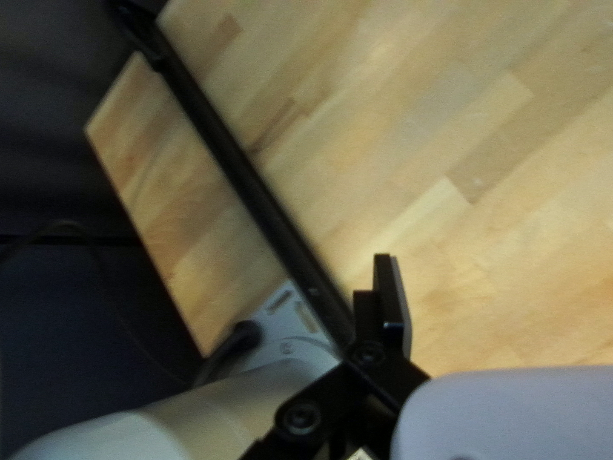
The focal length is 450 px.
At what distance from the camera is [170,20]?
0.459m

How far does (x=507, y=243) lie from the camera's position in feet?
0.925

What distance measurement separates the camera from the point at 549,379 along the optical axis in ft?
0.244

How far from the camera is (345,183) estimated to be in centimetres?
34.9

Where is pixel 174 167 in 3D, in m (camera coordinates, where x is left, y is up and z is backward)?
(0.129, 0.061, -0.451)

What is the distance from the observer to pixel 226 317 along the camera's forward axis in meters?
0.410

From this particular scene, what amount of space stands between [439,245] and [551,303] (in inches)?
3.11

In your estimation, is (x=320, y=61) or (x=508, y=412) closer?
(x=508, y=412)

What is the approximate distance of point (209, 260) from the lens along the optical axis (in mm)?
423

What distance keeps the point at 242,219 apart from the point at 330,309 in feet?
0.409

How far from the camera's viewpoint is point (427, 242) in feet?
1.021

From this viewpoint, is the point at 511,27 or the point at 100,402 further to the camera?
the point at 100,402

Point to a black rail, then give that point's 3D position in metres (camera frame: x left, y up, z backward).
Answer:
[254,196], at (0.042, 0.028, -0.371)

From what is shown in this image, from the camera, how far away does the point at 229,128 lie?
414 mm

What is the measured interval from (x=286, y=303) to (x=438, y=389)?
30.0 centimetres

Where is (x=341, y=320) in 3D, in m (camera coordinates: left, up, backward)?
(-0.026, -0.067, -0.328)

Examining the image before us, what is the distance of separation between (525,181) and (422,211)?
0.070 m

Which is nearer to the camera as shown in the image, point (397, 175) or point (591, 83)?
point (591, 83)
